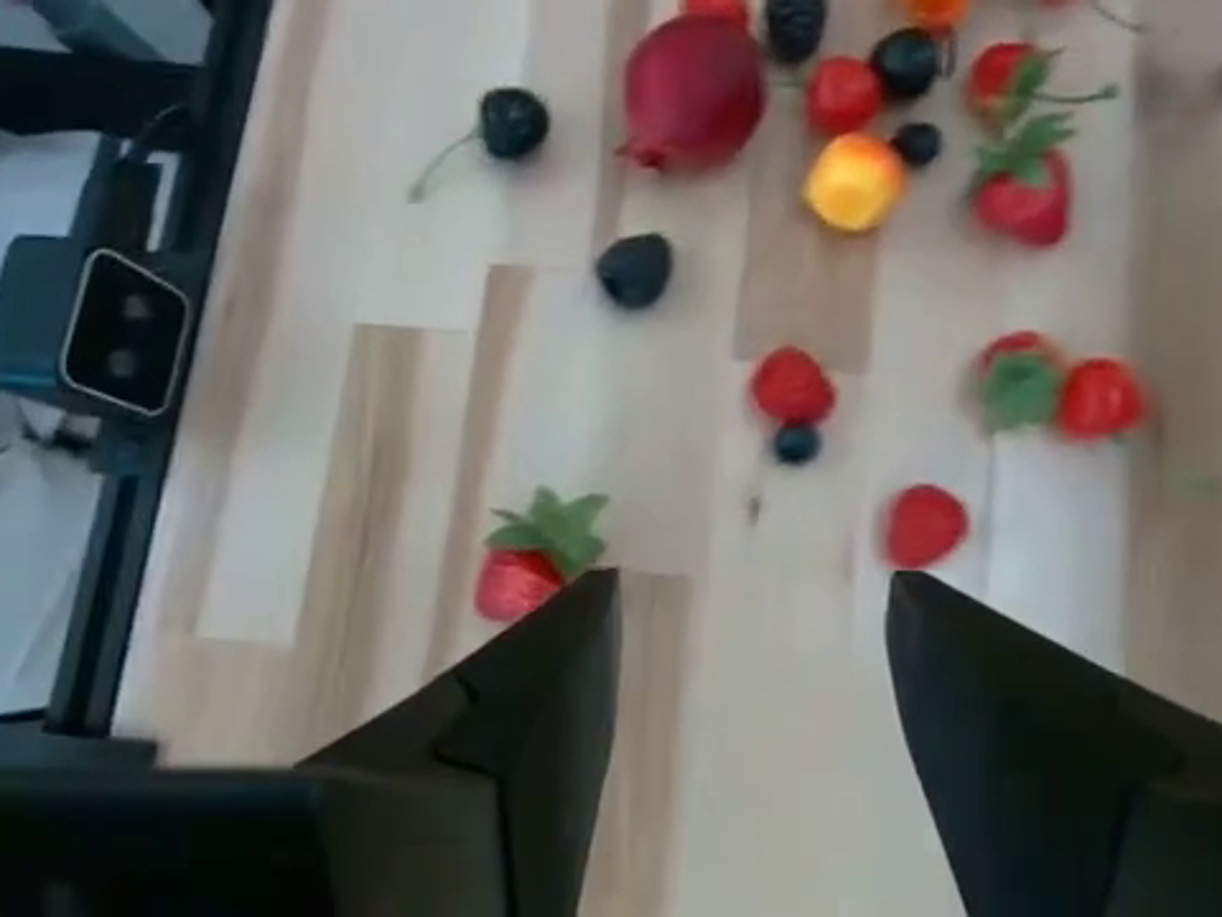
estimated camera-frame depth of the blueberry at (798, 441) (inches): 10
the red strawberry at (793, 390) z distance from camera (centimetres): 26
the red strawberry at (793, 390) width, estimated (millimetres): 27
